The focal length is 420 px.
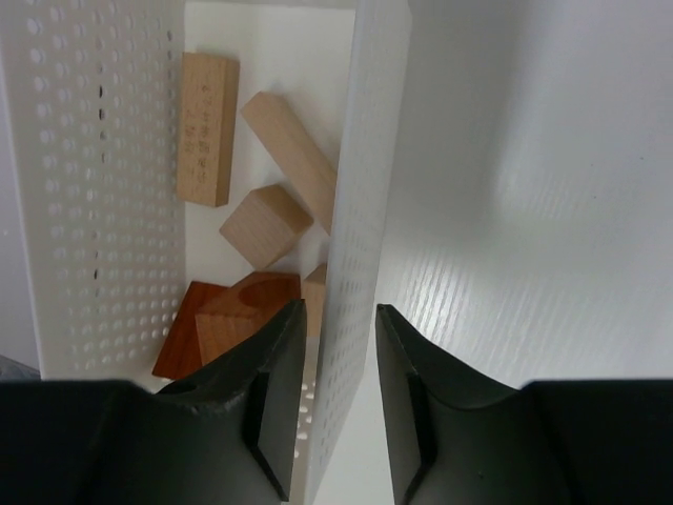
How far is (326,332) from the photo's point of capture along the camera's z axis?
121mm

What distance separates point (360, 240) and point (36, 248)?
0.399ft

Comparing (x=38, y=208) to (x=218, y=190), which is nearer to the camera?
(x=38, y=208)

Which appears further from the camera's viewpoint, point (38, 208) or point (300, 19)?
point (300, 19)

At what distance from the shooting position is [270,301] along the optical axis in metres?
0.20

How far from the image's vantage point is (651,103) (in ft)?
0.56

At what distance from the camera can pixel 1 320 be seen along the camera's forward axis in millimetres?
299

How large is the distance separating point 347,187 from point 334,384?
7.6 centimetres

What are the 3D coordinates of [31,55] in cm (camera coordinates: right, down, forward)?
(-10.6, -6.9, 13.9)

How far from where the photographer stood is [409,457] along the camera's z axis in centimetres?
7.7

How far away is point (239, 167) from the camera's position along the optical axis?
8.77 inches

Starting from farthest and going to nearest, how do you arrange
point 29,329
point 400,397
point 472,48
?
point 29,329, point 472,48, point 400,397

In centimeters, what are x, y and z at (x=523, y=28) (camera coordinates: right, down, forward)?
(7.7, -9.8, 17.5)

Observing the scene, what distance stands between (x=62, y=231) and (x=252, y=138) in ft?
0.32

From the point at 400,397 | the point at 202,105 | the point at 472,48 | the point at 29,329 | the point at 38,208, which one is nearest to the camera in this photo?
the point at 400,397

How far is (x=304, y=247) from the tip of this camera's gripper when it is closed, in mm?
85

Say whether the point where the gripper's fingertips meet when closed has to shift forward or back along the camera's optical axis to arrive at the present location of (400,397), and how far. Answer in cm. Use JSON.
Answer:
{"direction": "back", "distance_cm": 6.2}

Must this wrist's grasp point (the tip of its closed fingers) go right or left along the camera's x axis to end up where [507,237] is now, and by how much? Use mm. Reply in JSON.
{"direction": "right", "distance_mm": 82}

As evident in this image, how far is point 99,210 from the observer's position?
0.18m

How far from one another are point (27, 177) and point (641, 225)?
250mm

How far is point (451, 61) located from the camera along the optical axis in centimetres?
18.5

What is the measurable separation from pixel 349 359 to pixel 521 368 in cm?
10.0

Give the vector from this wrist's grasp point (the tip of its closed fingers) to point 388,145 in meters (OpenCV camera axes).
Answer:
(0.022, -0.070, 0.029)

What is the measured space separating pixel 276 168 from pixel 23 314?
22.4 cm

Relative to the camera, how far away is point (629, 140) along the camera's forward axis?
0.18 m

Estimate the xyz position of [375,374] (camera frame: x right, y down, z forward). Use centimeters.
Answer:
(1.8, 6.7, 24.0)
